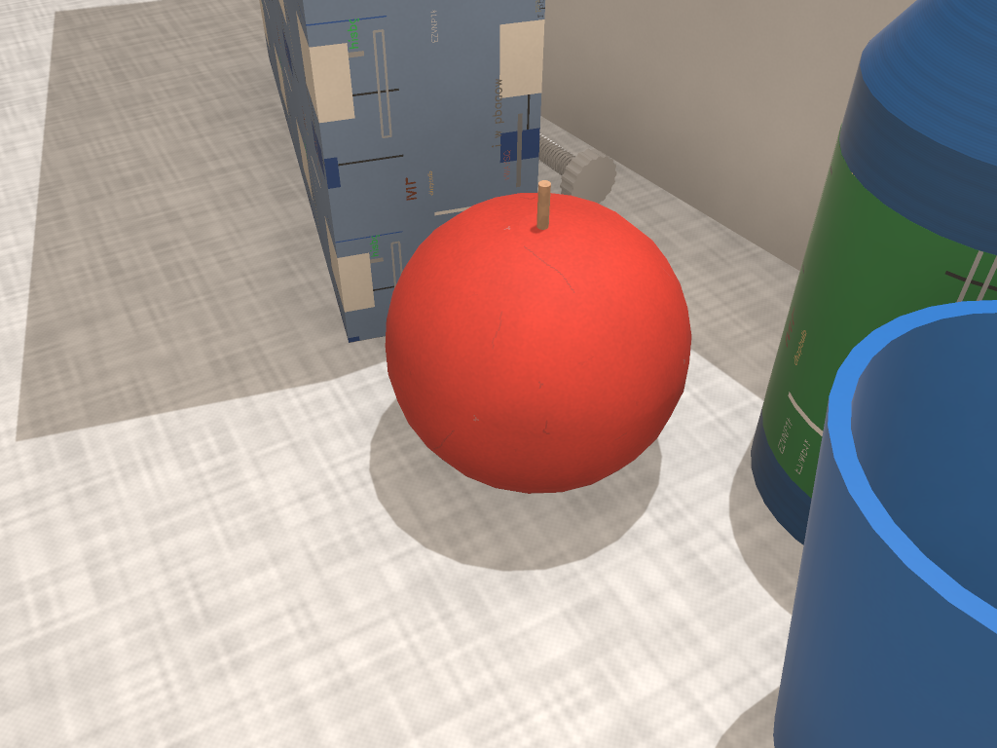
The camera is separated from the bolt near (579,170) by 30.1 cm.
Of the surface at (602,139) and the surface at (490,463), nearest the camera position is the surface at (490,463).
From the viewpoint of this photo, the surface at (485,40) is 21.6 cm away.
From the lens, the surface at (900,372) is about 14.6 cm away.
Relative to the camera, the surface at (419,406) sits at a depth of 19.9 cm.
